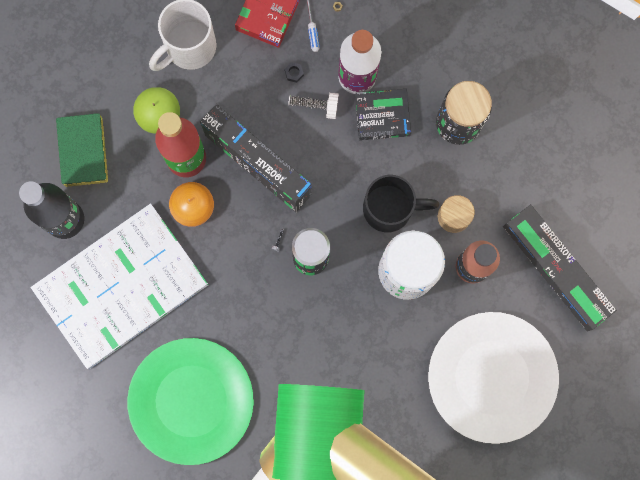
### How far into the scene is the jar at [463, 112], counting from the camera? Use a full sentence.
From the viewpoint of this photo, the jar at [463, 112] is 1.79 metres away.

### How far into the scene is the bolt at [318, 103], counting from the camera? Use a full sentence.
From the viewpoint of this photo, the bolt at [318, 103] is 1.89 metres away.

### How far into the scene is the cylinder at [456, 214], counting from the camera? Use a full sentence.
From the viewpoint of this photo, the cylinder at [456, 214] is 1.85 metres away.

### How far into the scene is the bottle at [180, 145], counting from the camera? Use a full sentence.
From the viewpoint of this photo, the bottle at [180, 145] is 1.74 metres away.

### How far into the scene is the spot at [116, 243], counting from the camera? Use a full sentence.
From the viewpoint of this photo, the spot at [116, 243] is 1.87 metres away.

### How far into the scene is the spot at [401, 434], counting from the camera? Use a full sentence.
From the viewpoint of this photo, the spot at [401, 434] is 1.85 metres away.

